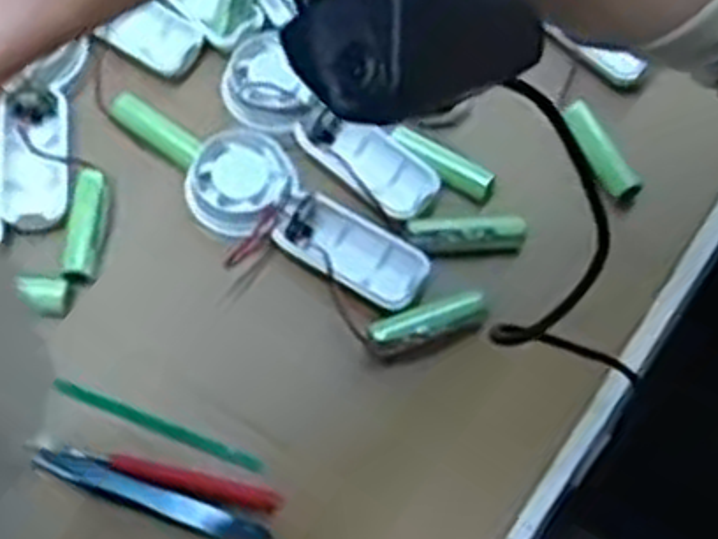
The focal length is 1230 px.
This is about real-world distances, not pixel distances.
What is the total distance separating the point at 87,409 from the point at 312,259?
11.2 cm

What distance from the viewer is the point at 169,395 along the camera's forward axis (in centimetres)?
50.6

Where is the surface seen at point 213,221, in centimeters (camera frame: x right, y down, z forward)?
(-6.1, -2.0, 51.8)

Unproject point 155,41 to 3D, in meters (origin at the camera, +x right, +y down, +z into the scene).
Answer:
(-0.094, -0.105, 0.566)

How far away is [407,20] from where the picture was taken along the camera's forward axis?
0.257 m

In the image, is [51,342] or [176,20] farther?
[176,20]

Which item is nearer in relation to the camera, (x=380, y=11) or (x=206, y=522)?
(x=380, y=11)

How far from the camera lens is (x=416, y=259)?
521 mm

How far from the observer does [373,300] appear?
511mm

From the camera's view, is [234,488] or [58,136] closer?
[234,488]

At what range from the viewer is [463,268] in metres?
0.532

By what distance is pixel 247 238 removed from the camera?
0.518 m

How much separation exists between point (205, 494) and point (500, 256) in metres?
0.162

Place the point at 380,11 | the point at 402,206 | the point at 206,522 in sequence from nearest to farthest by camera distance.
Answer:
the point at 380,11 → the point at 206,522 → the point at 402,206

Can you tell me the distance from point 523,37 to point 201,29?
0.301 metres

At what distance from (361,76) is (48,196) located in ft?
0.998

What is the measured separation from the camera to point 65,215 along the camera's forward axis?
0.527 meters

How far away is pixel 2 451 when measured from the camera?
1.557 ft

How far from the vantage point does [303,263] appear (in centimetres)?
52.4

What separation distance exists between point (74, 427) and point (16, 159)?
0.125 metres

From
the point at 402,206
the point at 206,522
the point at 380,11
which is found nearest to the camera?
the point at 380,11

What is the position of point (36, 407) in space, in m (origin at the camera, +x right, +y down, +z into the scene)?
(-0.129, 0.055, 0.488)

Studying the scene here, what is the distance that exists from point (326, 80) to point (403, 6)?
2.3cm
